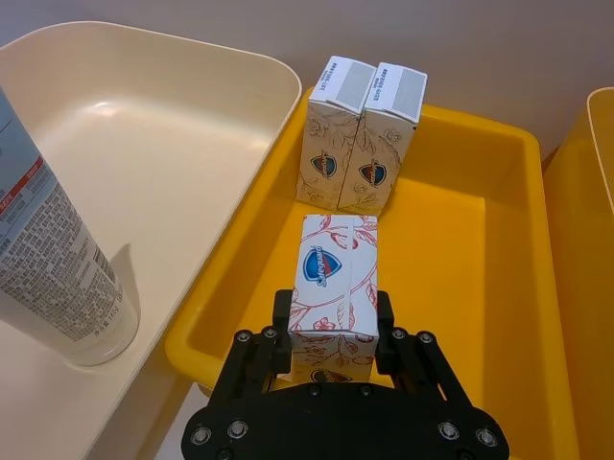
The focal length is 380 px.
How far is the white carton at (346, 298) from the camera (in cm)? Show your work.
Real span ≈ 3.4 cm
Endpoints: (291, 299), (376, 298)
Span in the image = √((376 − 291)² + (299 − 298)²) = 85 px
Depth = focal length × real span / span in the image = 380 × 3.4 / 85 = 15.2 cm
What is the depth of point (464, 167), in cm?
31.7
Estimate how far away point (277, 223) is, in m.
0.277
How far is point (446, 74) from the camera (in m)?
0.281
